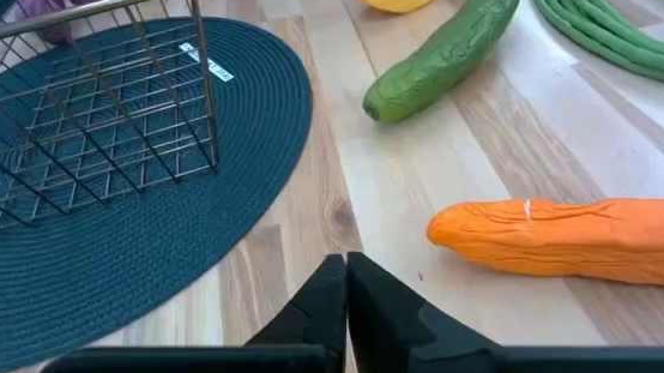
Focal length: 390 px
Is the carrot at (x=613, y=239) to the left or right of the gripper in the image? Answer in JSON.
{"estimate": "right"}

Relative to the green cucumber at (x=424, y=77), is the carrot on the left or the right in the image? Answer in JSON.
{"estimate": "right"}

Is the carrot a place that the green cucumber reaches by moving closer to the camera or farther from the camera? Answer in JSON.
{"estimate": "closer"}

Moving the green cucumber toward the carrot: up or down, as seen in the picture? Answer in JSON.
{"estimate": "down"}

